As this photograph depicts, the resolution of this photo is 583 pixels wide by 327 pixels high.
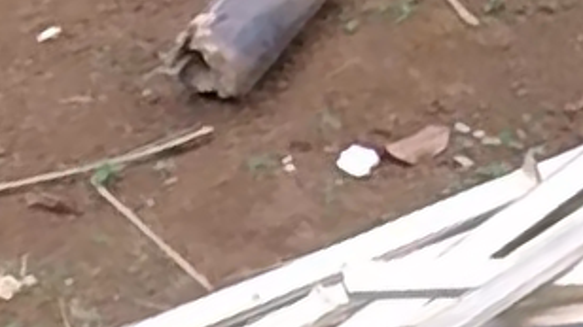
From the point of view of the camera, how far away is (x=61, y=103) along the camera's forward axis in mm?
1344

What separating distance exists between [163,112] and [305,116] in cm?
16.8

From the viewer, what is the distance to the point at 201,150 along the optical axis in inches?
50.01

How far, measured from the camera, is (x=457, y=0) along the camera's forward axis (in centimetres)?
153.2

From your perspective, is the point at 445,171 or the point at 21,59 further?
the point at 21,59

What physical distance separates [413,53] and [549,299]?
565 millimetres

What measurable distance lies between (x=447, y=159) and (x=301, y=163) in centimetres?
16.2

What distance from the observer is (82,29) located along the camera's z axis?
58.03 inches

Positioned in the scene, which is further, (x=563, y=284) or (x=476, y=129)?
(x=476, y=129)

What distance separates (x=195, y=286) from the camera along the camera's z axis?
3.560ft

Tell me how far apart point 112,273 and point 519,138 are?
50.5 cm

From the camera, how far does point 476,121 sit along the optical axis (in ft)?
4.37

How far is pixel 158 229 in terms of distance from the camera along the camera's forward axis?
46.13 inches

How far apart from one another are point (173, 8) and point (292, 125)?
315 mm

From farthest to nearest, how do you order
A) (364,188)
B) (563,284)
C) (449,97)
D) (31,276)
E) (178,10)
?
(178,10)
(449,97)
(364,188)
(31,276)
(563,284)

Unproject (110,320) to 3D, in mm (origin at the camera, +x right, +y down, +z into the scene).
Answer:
(-171, 149, 1045)

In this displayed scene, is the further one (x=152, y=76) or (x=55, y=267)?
(x=152, y=76)

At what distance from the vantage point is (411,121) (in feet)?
4.36

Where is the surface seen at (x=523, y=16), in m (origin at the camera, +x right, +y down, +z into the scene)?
(0.300, -0.191, 1.506)

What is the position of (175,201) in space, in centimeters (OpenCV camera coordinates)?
(-12.6, 4.1, 120.6)

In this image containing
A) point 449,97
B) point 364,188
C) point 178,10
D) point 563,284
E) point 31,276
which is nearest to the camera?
point 563,284

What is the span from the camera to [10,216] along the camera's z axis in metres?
1.18

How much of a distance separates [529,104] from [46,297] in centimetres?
62.4
